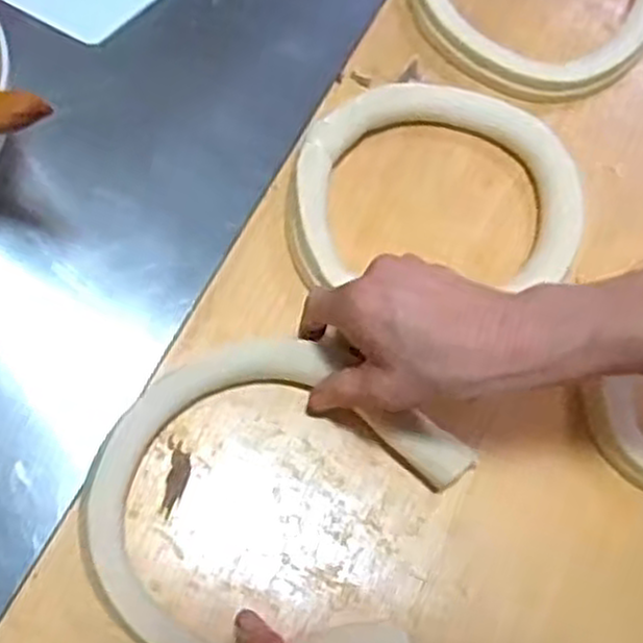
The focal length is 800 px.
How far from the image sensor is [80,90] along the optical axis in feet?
1.794

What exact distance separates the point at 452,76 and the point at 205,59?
16.8 cm

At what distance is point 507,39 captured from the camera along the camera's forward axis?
1.918 ft

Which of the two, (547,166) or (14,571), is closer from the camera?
(14,571)

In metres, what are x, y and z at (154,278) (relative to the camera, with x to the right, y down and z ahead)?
(-0.107, -0.026, 0.508)

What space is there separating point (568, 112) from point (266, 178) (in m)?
0.204

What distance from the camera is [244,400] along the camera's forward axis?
47.0cm

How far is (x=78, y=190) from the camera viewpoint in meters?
0.519

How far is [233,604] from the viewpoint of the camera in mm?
425

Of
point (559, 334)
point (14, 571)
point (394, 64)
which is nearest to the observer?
point (559, 334)

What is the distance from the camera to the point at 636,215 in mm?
540

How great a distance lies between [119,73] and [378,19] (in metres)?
0.181

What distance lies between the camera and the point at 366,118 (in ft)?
1.750

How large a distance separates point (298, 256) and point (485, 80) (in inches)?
7.22

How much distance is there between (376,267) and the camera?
41.9 centimetres

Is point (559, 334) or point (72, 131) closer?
point (559, 334)

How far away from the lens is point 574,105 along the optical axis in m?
0.570

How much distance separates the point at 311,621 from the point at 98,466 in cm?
15.0

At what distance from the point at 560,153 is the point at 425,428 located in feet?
0.695

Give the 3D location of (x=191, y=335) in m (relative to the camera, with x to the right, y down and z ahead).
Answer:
(-0.081, 0.010, 0.489)

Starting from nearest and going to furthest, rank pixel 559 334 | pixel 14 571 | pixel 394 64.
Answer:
pixel 559 334 < pixel 14 571 < pixel 394 64

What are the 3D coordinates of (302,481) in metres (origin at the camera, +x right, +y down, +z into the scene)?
(-0.011, 0.094, 0.459)

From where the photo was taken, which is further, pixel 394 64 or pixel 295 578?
pixel 394 64
